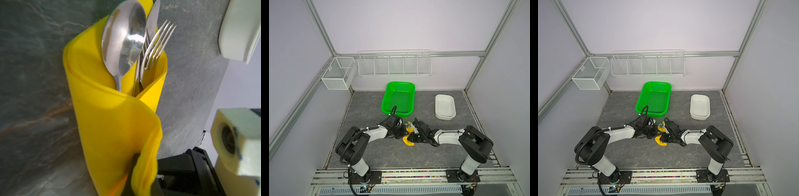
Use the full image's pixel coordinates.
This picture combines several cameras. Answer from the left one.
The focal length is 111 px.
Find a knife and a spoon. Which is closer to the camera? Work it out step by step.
Knife: at (154, 18), depth ≈ 9.9 cm
Spoon: at (124, 38), depth ≈ 7.7 cm
Depths: 7.7 < 9.9
Closer: spoon
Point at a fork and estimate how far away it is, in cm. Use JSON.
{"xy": [157, 44], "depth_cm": 11.2}
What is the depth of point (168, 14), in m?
0.11
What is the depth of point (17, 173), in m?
0.06
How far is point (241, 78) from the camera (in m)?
0.49
